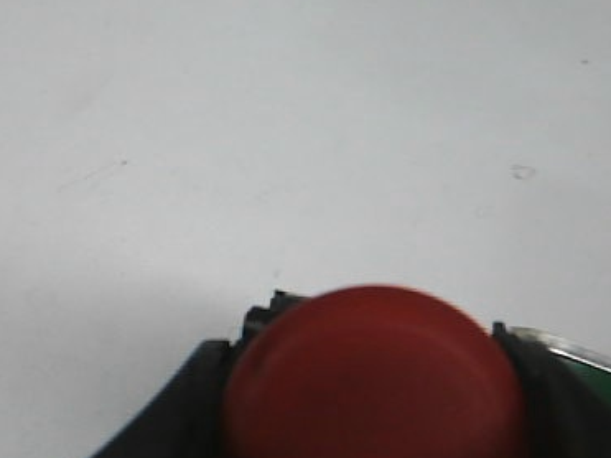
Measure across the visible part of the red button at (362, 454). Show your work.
Real size ≈ 3.7 cm
Edges: (223, 454), (526, 454)
Size in pixels = 526 - 223 = 303 px
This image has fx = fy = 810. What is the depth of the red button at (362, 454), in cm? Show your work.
Distance from the camera = focal length × real size / size in pixels = 810 × 3.7 / 303 = 9.9 cm
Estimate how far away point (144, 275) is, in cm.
28.6
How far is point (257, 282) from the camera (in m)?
0.294
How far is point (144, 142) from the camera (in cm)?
29.6
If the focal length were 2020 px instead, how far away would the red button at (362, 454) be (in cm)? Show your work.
Distance from the camera = focal length × real size / size in pixels = 2020 × 3.7 / 303 = 24.7 cm
